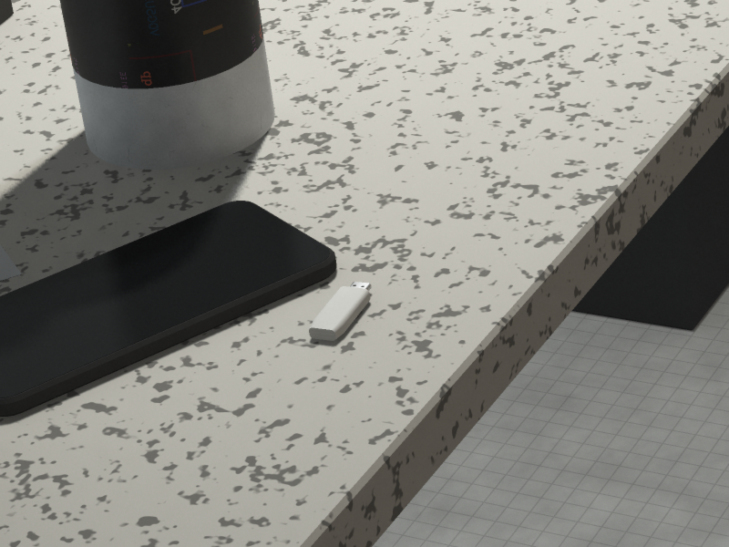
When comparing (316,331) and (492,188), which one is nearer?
(316,331)

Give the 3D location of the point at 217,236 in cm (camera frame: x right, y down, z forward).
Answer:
(-6.1, -1.5, 102.3)

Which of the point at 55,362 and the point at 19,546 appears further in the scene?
the point at 55,362

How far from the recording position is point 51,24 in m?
1.27

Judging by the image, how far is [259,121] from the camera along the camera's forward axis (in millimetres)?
1117

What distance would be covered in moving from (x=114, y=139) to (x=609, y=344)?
51.38 inches

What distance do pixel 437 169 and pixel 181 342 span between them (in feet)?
0.54

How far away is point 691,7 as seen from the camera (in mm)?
1192

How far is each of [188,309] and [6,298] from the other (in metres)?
0.08

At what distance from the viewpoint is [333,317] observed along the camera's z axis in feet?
3.14

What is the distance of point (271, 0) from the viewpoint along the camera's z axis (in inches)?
49.66

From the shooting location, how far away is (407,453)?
894mm

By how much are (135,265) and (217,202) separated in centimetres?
7.2

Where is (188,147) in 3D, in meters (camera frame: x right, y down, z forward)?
(-0.079, -0.056, 1.099)

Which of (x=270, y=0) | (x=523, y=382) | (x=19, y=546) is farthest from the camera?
(x=523, y=382)

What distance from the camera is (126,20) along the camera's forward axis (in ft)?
3.51

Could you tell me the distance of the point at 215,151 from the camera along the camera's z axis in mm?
1104
